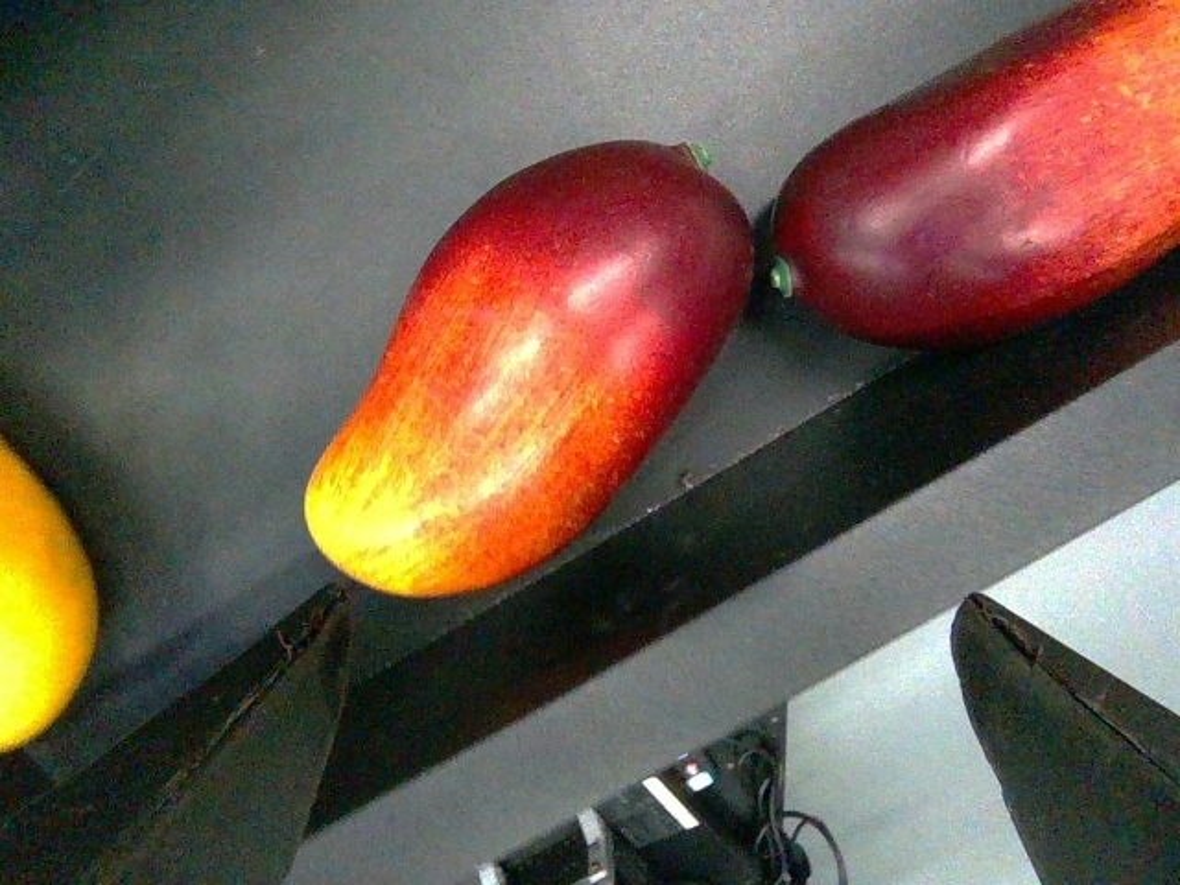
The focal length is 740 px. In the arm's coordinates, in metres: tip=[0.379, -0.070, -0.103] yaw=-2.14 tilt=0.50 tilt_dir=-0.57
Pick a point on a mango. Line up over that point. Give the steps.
Mango: pixel (537, 369)
Going straight down, the gripper lands at: (616, 522)
Offset right in the image ≈ -0.018 m
Offset up in the image ≈ 0.036 m
Image right, in the arm's axes = (cos(yaw), sin(yaw)) = (cos(-2.14), sin(-2.14)) = (-0.539, -0.842)
Image up, in the arm's axes = (-sin(yaw), cos(yaw)) = (0.842, -0.539)
Move = offset right * image right + offset up * image up = -0.018 * (-0.539, -0.842) + 0.036 * (0.842, -0.539) = (0.040, -0.004) m
New position = tip + move = (0.379, -0.070) + (0.040, -0.004) = (0.419, -0.074) m
Length of the move = sqrt(0.040^2 + (-0.004)^2) = 0.040 m
Lined up already (within 0.02 m)? 0.040 >= 0.02, so no
